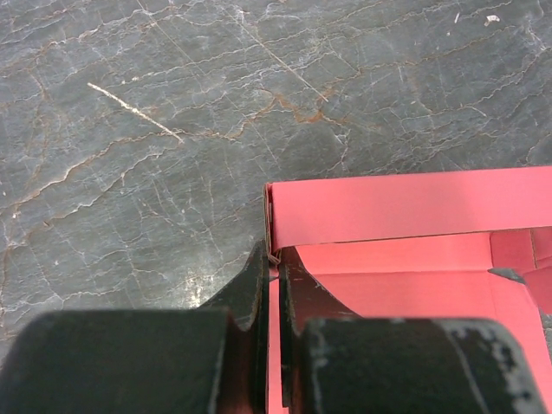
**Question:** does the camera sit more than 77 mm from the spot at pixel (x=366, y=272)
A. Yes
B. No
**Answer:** A.

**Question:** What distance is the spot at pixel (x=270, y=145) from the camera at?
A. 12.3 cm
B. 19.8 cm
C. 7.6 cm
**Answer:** B.

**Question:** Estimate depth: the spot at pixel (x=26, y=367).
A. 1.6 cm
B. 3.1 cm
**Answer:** B.

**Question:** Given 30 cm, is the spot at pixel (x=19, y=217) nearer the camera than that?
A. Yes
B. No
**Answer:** A.

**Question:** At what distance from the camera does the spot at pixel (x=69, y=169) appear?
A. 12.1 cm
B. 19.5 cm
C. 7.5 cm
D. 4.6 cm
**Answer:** B.

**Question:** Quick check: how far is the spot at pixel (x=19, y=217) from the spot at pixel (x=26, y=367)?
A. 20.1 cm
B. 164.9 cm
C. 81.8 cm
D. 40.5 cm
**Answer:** A.

